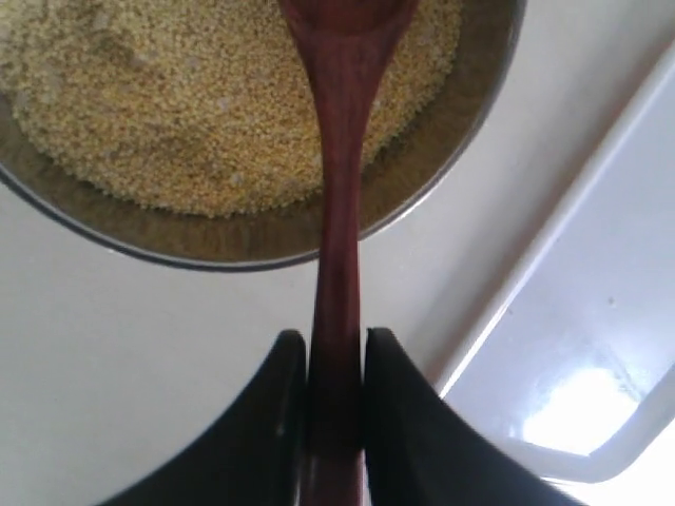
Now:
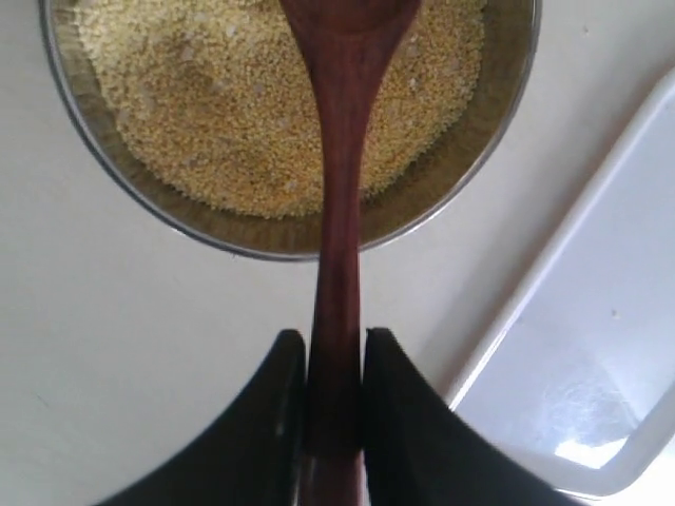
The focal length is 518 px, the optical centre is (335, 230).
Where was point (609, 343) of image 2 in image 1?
[605, 330]
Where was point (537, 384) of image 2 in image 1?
[528, 374]
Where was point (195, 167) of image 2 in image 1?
[117, 159]
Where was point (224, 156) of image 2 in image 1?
[153, 145]
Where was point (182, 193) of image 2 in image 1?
[103, 191]
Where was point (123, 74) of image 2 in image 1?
[20, 47]
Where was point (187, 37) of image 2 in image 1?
[99, 0]
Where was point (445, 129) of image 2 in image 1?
[420, 108]
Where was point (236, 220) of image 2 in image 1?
[175, 220]
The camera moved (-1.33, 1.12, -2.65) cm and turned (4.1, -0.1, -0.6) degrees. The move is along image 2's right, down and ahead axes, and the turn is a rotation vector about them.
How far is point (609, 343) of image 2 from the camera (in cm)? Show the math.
In image 1: (605, 330)
Lens distortion: small
Without the rotation = (605, 330) rotated by (-4.1, 0.1, 0.6) degrees = (609, 372)
Disparity in y = 372 - 343 = 29 px
Pixels from centre = 372 - 230 = 142 px
Depth = (focal length * move down - pixels from centre * move ahead) / disparity = (518 * 1.12 - 142 * (-2.65)) / 29 = (580.16 - (-376.3)) / 29 = 956.46 / 29 = 33.0 cm
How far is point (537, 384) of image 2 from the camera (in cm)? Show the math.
In image 1: (528, 374)
Lens distortion: small
Without the rotation = (528, 374) rotated by (-4.1, 0.1, 0.6) degrees = (532, 417)
Disparity in y = 417 - 384 = 33 px
Pixels from centre = 417 - 230 = 187 px
Depth = (focal length * move down - pixels from centre * move ahead) / disparity = (518 * 1.12 - 187 * (-2.65)) / 33 = (580.16 - (-495.55)) / 33 = 1075.71 / 33 = 32.6 cm
